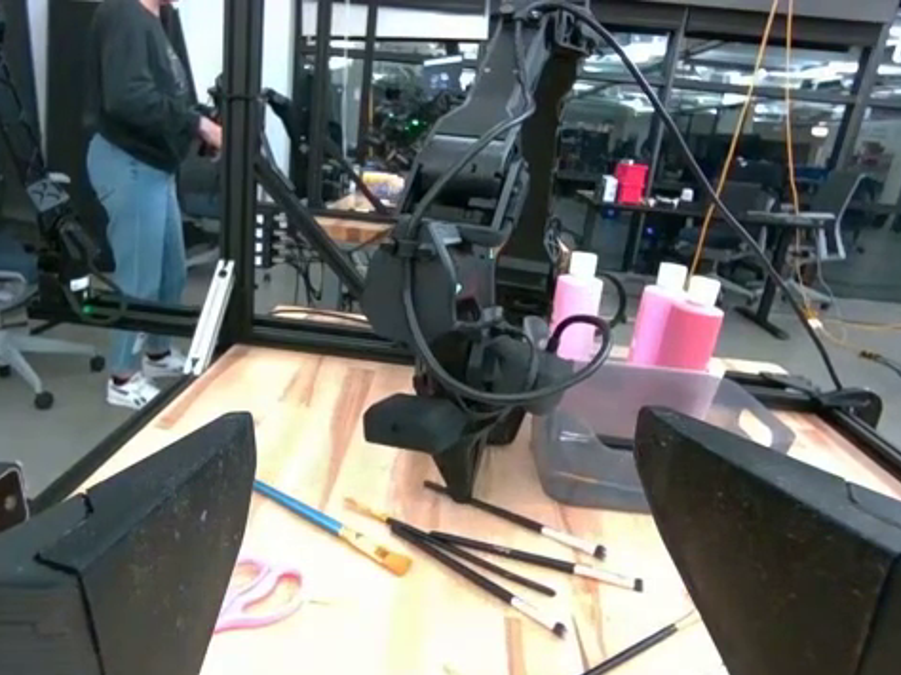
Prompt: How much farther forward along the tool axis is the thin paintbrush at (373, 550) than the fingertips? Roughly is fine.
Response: Close to 0.26 m.

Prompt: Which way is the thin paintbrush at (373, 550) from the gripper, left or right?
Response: Left.

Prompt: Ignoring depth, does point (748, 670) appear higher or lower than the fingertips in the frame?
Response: Point (748, 670) is lower in the frame.

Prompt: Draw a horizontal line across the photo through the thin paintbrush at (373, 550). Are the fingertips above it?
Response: Yes.

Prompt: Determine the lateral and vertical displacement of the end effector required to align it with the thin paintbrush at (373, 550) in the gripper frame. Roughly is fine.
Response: Go 0.03 m left and 0.23 m down.

